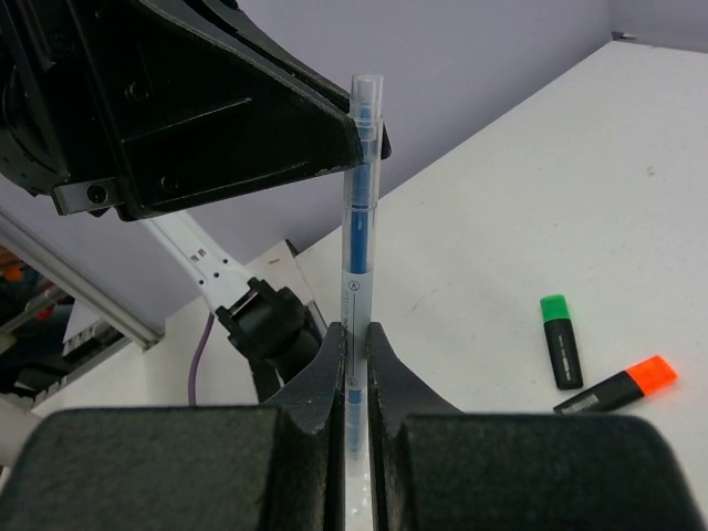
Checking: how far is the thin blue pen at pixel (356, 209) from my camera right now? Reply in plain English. From the viewpoint of this photo, the thin blue pen at pixel (356, 209) is 11.9 cm away.
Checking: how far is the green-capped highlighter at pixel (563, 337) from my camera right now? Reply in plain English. From the viewpoint of this photo, the green-capped highlighter at pixel (563, 337) is 43.5 cm away.
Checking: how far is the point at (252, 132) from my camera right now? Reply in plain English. From the viewpoint of this photo, the point at (252, 132) is 12.2 cm away.
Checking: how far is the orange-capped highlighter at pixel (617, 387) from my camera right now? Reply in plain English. From the viewpoint of this photo, the orange-capped highlighter at pixel (617, 387) is 38.3 cm away.
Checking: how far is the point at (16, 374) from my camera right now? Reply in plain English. From the viewpoint of this photo, the point at (16, 374) is 155.6 cm away.
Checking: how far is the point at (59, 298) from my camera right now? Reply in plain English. From the viewpoint of this photo, the point at (59, 298) is 124.4 cm away.
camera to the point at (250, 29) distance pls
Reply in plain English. Relative to the camera, the point at (250, 29) sits at a depth of 13.3 cm.
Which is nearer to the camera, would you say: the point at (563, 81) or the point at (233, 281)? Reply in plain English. The nearer to the camera, of the point at (563, 81) and the point at (233, 281), is the point at (233, 281).
